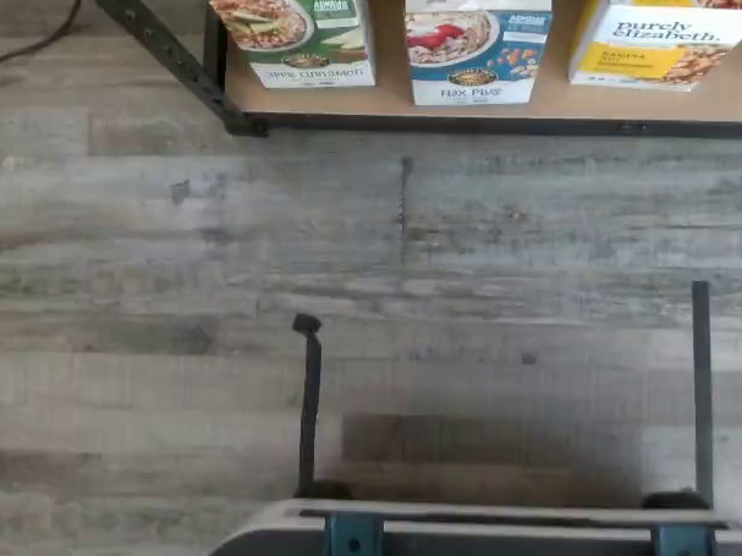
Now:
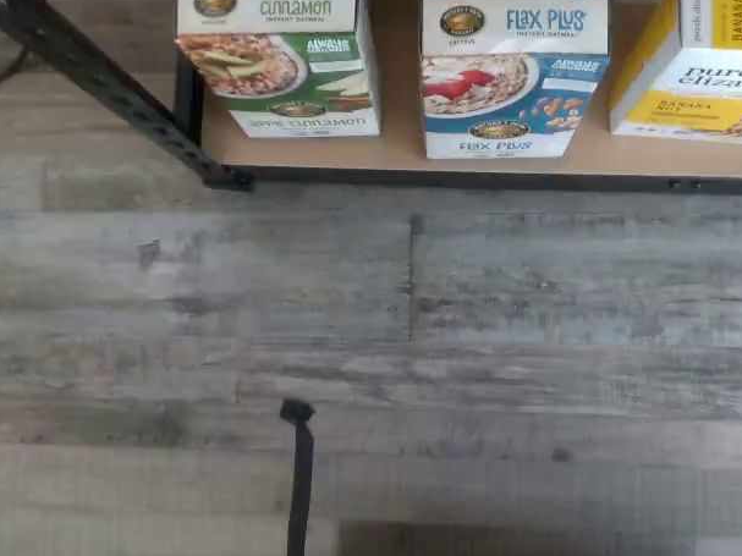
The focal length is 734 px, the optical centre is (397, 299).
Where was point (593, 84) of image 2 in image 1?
[543, 37]
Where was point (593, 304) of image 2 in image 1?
[557, 232]
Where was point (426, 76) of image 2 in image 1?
[409, 29]
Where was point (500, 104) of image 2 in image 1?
[471, 54]
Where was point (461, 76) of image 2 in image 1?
[437, 29]
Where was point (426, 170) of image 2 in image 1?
[413, 115]
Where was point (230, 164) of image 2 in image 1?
[250, 111]
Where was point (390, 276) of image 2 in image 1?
[386, 209]
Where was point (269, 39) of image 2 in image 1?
[284, 0]
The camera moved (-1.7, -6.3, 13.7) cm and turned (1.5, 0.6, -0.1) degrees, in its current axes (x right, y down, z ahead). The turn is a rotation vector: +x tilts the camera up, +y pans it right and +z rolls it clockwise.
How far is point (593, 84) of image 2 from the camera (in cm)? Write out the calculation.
Same point in image 1: (543, 37)
Lens distortion: small
Corrected for the turn = (543, 37) rotated by (-1.5, -0.6, 0.1) degrees = (534, 59)
Shift in x = 534 - 593 = -59 px
Pixels from centre = 534 - 397 = 137 px
Depth = (focal length × move right - pixels from centre × move ahead) / shift = (734 × (-1.7) - 137 × 13.7) / (-59) = (-1247.8 - 1876.9) / (-59) = -3124.7 / (-59) = 53.0 cm
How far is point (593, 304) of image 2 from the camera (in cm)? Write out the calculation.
Same point in image 1: (557, 232)
Lens distortion: small
Corrected for the turn = (557, 232) rotated by (-1.5, -0.6, 0.1) degrees = (549, 252)
Shift in y = 252 - 304 = -52 px
Pixels from centre = 252 - 299 = -47 px
Depth = (focal length × move down - pixels from centre × move ahead) / shift = (734 × (-6.3) - (-47) × 13.7) / (-52) = (-4624.2 - (-643.9)) / (-52) = -3980.3 / (-52) = 76.5 cm
